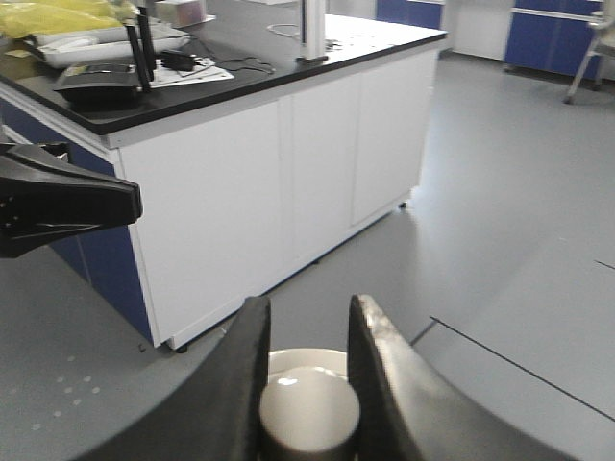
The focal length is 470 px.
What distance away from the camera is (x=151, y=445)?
6.1cm

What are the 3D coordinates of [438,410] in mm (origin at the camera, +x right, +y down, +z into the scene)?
(20, 30, 72)

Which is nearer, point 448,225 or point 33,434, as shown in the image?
point 33,434

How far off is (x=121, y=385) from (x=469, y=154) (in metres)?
2.273

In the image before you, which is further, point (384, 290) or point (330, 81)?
point (384, 290)

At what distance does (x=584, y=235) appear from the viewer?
6.869 feet

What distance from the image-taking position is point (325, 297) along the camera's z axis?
174.5 centimetres

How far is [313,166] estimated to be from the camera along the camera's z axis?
1.644m

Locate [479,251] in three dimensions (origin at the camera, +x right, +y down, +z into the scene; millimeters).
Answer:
(720, 151, 1992)

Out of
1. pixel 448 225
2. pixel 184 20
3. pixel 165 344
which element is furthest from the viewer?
pixel 448 225

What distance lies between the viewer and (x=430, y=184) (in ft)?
8.253

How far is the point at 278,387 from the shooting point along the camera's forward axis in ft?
0.329

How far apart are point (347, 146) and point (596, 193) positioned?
1.491 meters

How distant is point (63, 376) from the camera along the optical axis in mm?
1424

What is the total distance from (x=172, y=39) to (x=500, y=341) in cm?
143.9

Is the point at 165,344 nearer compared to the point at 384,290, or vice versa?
the point at 165,344

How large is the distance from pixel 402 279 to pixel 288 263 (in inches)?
17.77

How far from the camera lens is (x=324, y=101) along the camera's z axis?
1.560m

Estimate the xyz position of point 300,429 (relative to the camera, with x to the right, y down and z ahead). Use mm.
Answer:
(-1, 40, 89)

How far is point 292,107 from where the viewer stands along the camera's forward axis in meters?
1.463

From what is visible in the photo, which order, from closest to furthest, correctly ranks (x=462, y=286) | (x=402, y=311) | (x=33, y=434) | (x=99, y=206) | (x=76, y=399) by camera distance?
(x=99, y=206) → (x=33, y=434) → (x=76, y=399) → (x=402, y=311) → (x=462, y=286)

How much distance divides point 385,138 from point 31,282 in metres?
1.485

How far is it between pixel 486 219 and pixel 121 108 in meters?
1.696
